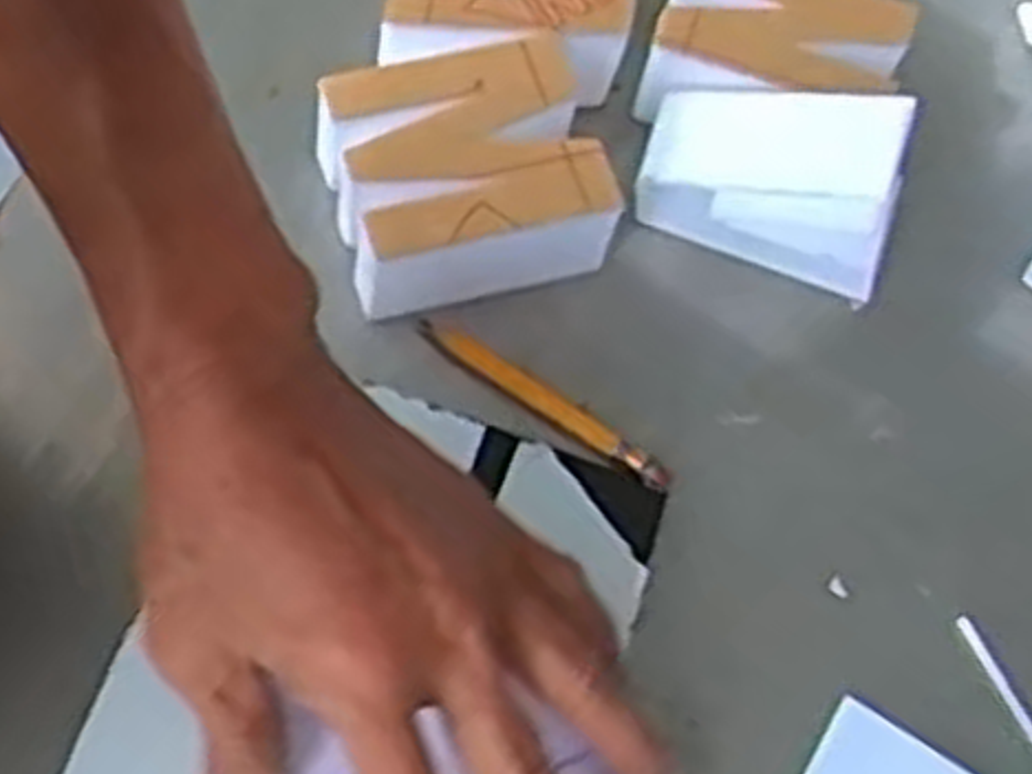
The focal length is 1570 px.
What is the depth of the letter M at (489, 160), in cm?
52.4
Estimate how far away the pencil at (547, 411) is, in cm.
50.5
